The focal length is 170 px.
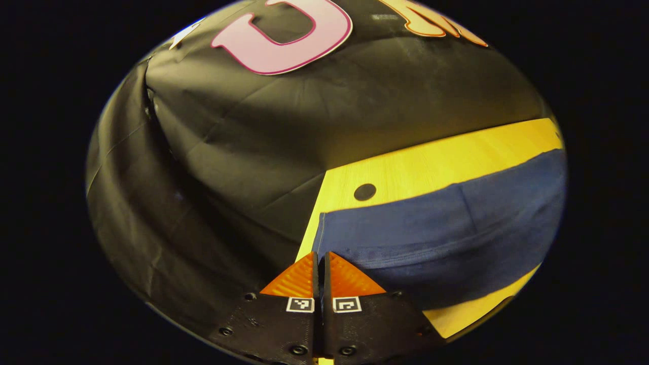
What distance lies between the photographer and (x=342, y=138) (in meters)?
0.225

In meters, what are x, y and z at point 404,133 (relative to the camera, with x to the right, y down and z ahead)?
(0.114, -0.084, 0.198)

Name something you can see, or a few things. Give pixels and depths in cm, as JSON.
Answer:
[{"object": "yellow wooden table", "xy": [431, 162], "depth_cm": 17.3}, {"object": "blue jeans", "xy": [446, 238], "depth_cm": 10.3}, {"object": "black cloth wall", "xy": [243, 152], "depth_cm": 26.0}]

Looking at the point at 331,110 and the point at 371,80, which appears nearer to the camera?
the point at 371,80

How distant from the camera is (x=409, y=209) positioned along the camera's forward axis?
0.147 metres

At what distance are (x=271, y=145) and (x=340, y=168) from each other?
0.123m

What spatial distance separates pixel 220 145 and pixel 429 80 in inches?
13.76

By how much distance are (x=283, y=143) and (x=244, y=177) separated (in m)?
0.125

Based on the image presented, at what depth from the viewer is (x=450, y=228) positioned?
107mm

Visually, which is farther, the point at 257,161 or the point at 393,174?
the point at 257,161

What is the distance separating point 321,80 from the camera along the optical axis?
6.22 inches

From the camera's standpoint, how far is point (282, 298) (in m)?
0.066

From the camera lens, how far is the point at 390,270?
11.4 centimetres

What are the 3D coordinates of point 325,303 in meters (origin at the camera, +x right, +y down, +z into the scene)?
(0.001, 0.075, 0.068)

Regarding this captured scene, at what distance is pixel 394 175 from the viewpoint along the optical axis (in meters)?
0.194

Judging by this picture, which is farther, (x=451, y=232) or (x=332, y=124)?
(x=332, y=124)

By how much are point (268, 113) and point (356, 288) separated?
246 millimetres

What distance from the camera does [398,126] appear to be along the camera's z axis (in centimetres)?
19.3
